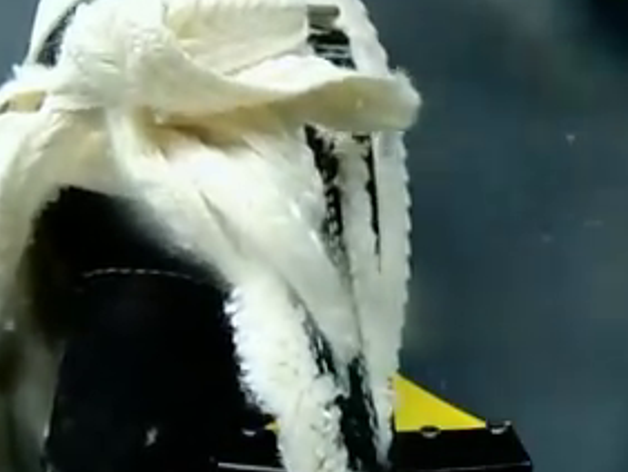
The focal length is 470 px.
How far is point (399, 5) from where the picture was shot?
9.03 inches

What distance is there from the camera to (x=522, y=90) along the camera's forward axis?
0.226m

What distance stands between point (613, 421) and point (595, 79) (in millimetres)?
201

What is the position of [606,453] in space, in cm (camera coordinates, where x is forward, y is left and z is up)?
(21.4, -16.4, -13.0)

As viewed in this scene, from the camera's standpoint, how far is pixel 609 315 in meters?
0.219

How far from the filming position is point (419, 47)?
0.747 feet

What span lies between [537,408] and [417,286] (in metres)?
0.095

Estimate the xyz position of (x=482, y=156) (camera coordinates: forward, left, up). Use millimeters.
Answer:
(225, -84, 40)

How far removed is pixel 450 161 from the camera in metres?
0.225

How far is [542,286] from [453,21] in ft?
0.491

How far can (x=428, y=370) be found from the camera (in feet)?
0.719

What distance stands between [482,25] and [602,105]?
0.084m

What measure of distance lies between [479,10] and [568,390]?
216mm

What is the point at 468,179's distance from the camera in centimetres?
22.4

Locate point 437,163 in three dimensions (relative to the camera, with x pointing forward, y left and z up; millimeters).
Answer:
(224, -60, 36)

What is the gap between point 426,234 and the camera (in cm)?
22.3

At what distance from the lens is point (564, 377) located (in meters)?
0.217

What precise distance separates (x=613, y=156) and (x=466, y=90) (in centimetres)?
9.4
